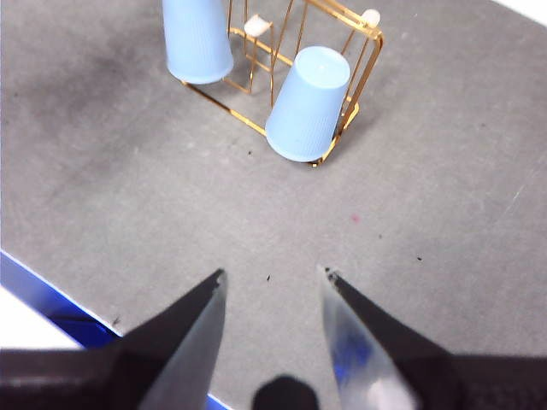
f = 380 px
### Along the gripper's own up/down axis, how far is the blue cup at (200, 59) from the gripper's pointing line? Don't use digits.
Up: sixty-seven millimetres.

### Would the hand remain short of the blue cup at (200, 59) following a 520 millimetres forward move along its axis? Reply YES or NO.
NO.

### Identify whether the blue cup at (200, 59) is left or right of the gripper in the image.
Left.

